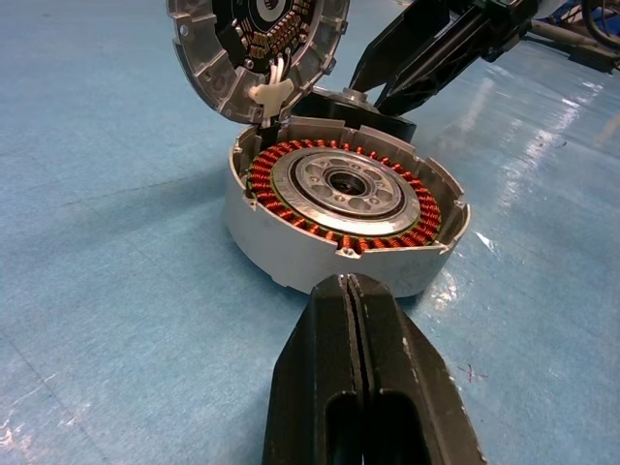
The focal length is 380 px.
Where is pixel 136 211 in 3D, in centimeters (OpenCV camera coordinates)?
(-6.8, -1.0, 15.0)

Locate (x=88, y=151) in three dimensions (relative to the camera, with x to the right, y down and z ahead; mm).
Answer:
(-102, -40, 175)

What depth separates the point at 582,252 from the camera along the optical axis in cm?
20.9

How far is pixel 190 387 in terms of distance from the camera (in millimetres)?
103

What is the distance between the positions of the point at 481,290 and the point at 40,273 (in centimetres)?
16.4

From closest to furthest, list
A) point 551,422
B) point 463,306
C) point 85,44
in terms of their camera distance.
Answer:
1. point 551,422
2. point 463,306
3. point 85,44

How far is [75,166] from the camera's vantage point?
165mm

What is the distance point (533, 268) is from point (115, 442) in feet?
0.60

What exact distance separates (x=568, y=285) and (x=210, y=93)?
0.18 m

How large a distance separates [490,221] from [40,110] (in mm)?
243

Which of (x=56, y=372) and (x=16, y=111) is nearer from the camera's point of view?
(x=56, y=372)

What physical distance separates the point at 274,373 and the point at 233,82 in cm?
10.3

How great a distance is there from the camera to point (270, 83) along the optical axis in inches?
5.84

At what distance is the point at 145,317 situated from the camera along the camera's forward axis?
0.12 meters

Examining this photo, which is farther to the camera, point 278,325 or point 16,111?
point 16,111

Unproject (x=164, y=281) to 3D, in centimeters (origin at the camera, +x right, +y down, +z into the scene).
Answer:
(-4.8, 1.4, 12.7)

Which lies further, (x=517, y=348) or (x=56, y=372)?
(x=517, y=348)

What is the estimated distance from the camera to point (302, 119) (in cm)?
17.8

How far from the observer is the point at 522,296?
16.7 cm

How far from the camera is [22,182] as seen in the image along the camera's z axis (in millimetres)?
150

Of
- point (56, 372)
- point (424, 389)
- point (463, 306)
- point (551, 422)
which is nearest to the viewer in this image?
point (424, 389)

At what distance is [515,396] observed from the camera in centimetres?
12.5

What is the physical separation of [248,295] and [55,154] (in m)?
0.12
